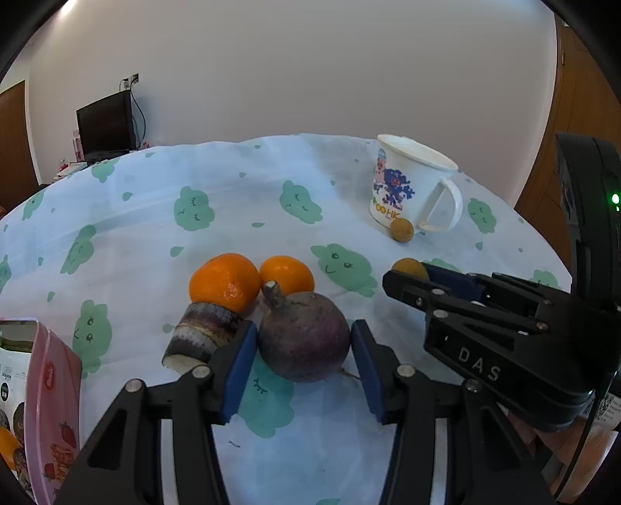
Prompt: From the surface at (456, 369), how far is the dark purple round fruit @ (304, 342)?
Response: Around 2.6 inches.

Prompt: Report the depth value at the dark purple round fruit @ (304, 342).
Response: Around 4.0 inches.

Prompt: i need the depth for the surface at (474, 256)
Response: Around 9.6 inches.

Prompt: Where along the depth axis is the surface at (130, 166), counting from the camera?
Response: Around 8.2 inches.

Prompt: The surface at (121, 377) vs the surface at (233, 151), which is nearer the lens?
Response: The surface at (121, 377).

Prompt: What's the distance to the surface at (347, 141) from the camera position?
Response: Around 12.6 inches.

